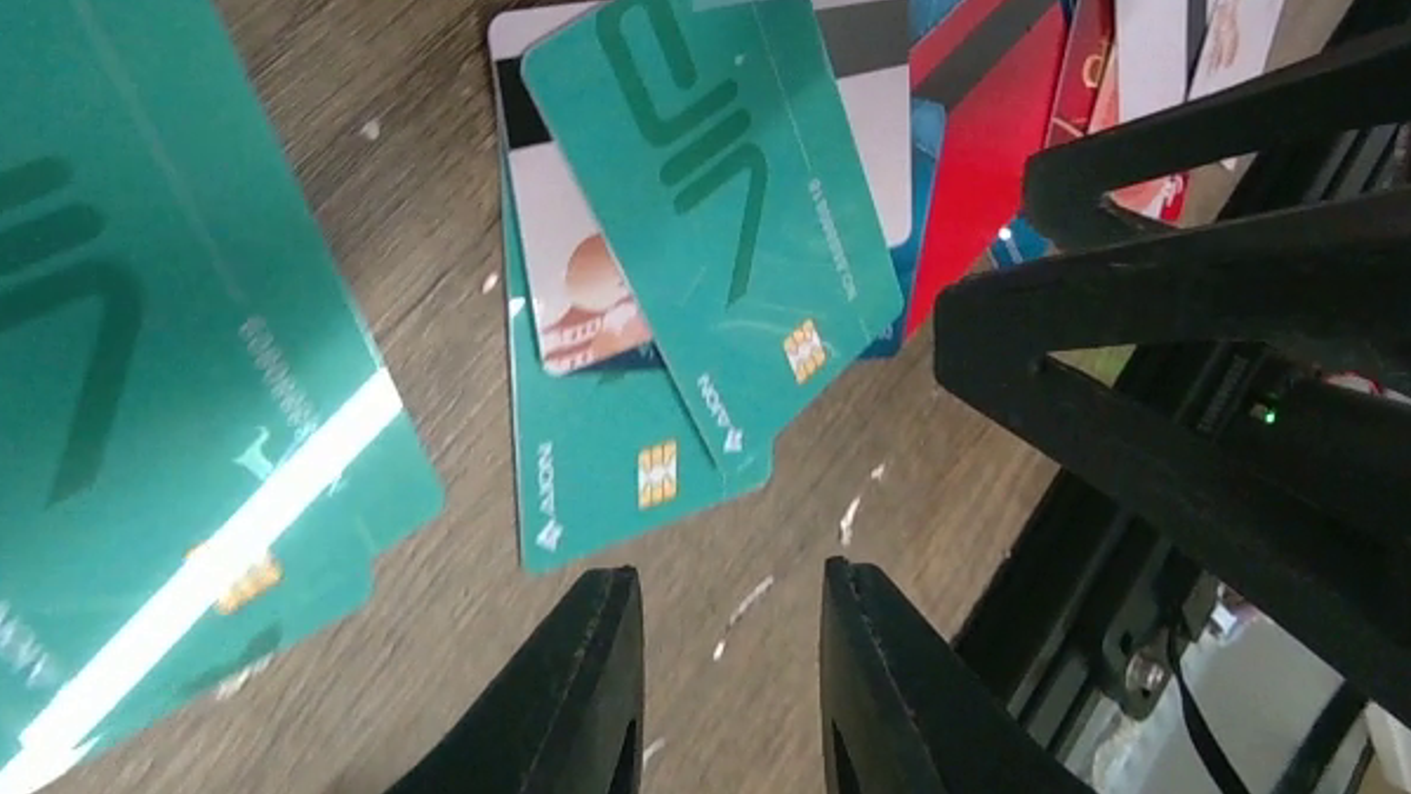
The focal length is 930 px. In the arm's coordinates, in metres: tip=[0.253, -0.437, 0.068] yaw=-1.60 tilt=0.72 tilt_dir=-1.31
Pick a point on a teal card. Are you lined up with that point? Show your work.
Teal card: pixel (689, 104)
Where the gripper would land, going straight down: (481, 445)
Error right in the picture ≈ 0.038 m
Error up in the picture ≈ 0.048 m
Picture right, in the arm's axes = (cos(yaw), sin(yaw)) = (cos(-1.60), sin(-1.60)) = (-0.029, -1.000)
Picture up, in the arm's axes = (-sin(yaw), cos(yaw)) = (1.000, -0.029)
Move = error right * picture right + error up * picture up = 0.038 * (-0.029, -1.000) + 0.048 * (1.000, -0.029) = (0.047, -0.039) m
Target = tip + move = (0.253, -0.437) + (0.047, -0.039) = (0.300, -0.476) m
Distance to move = sqrt(0.047^2 + (-0.039)^2) = 0.061 m
Lined up (within 0.02 m)? 0.061 >= 0.02, so no
